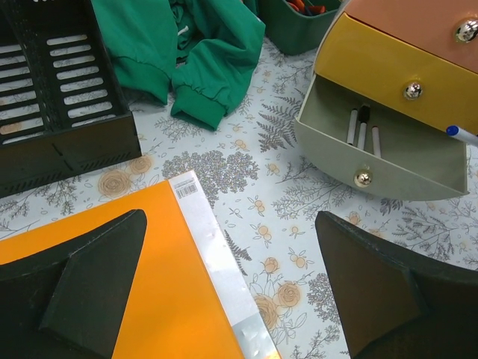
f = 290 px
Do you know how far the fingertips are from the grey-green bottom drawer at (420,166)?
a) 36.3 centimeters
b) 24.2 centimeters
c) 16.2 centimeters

a)

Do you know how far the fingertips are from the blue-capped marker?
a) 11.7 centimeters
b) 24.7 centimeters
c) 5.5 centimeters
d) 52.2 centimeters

b)

